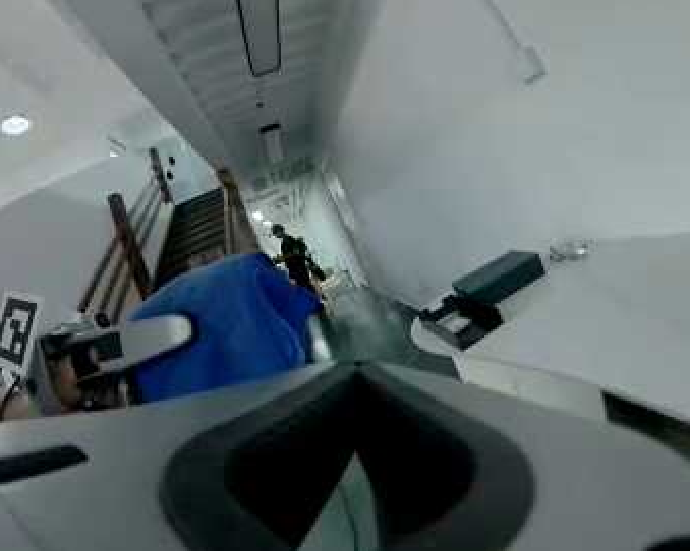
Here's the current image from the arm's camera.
Relative to the camera, the point at (265, 165) sits at a depth of 4.15 m.
Relative to the camera, the point at (554, 267) sits at a depth of 0.81 m.
Relative to the camera, the point at (216, 153) sits at a depth of 3.00 m.
Relative to the camera, the point at (418, 45) sits at a depth of 1.08 m.
